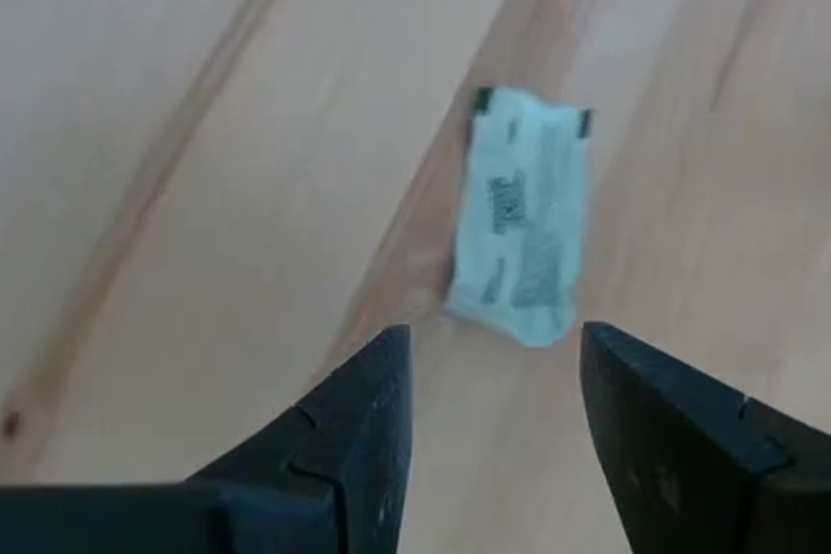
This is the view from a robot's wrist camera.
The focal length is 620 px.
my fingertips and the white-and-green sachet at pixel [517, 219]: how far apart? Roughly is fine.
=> 0.04 m
